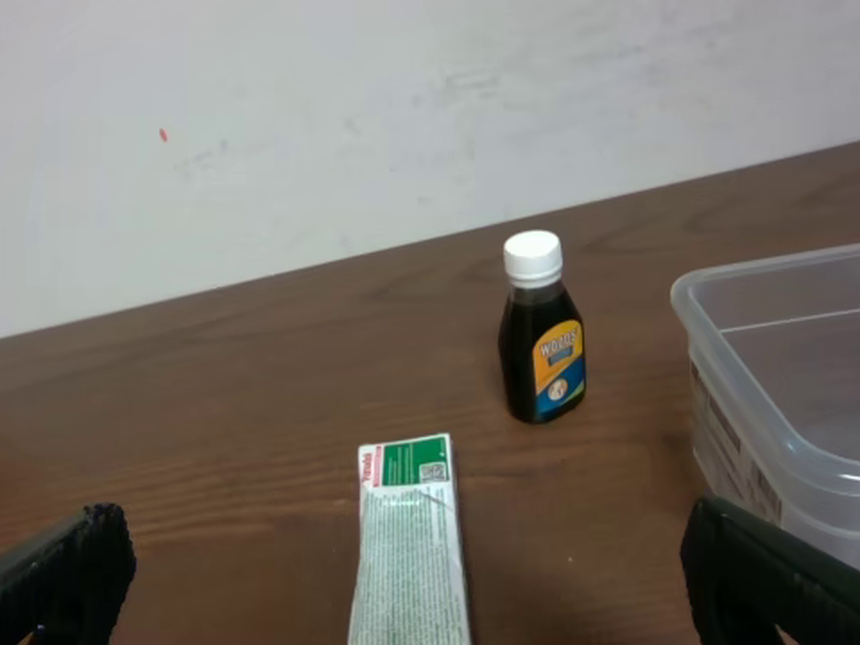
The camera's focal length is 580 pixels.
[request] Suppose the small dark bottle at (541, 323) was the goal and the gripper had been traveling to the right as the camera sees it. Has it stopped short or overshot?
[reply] Stopped short.
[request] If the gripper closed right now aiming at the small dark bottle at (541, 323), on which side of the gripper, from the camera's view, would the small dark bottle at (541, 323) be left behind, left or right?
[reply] Right.
